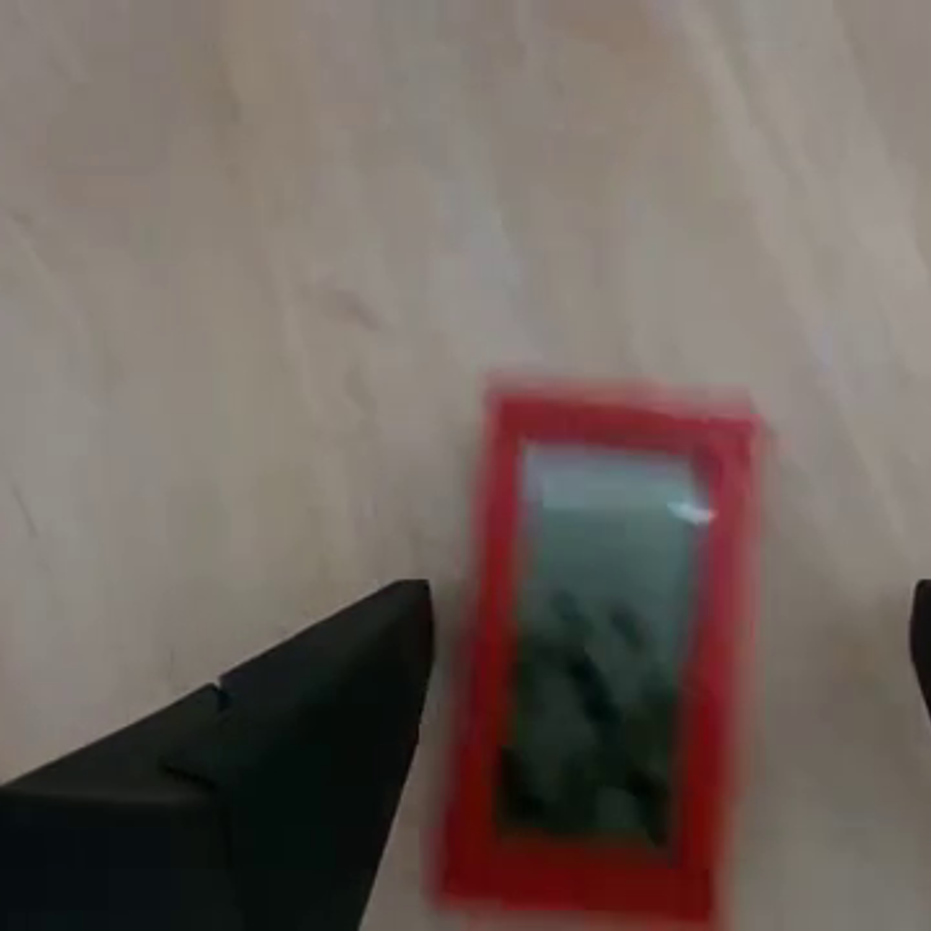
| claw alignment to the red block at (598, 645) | 0.9 cm left / 0.5 cm down |
